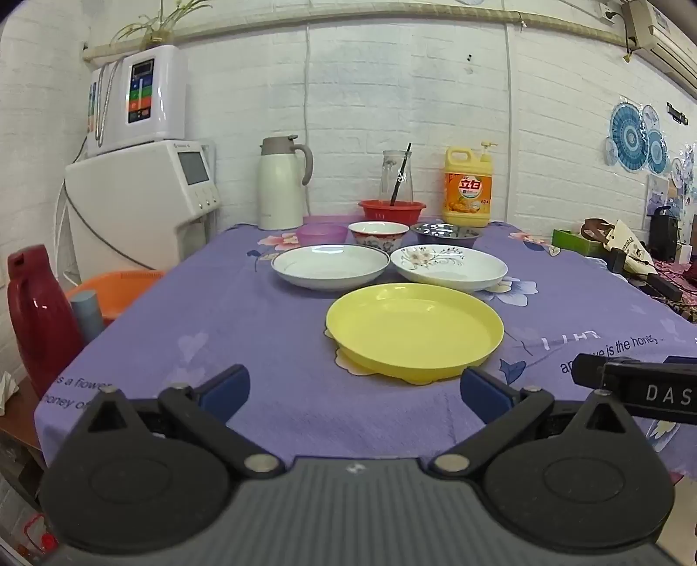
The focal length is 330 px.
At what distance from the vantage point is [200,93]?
2.593ft

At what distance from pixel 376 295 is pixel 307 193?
65.5 cm

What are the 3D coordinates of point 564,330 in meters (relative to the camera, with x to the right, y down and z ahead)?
(0.243, 0.049, 0.327)

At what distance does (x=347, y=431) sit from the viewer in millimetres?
206

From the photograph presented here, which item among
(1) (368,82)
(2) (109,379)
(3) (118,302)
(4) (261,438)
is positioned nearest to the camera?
(4) (261,438)

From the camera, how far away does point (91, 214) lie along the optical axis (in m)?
0.662

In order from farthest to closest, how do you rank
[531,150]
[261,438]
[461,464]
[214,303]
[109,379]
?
[531,150] → [214,303] → [109,379] → [261,438] → [461,464]

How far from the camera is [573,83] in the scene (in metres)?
0.838

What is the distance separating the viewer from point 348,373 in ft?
0.891

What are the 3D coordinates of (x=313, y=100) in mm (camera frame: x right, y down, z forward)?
(-137, -562, 846)

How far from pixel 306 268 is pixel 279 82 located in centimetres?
68.9

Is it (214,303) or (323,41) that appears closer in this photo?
(214,303)

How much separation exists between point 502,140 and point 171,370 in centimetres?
109.0

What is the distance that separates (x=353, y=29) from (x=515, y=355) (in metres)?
1.001

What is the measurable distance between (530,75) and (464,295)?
999 mm

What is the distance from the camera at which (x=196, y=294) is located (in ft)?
1.383

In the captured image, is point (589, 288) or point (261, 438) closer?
point (261, 438)

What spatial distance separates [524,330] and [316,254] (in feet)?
1.130

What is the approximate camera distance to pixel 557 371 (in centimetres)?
25.1

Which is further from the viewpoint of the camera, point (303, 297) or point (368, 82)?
point (368, 82)

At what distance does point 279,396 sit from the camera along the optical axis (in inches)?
9.46

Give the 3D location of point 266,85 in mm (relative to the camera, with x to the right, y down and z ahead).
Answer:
(-280, -614, 813)

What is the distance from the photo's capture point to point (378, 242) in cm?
55.8
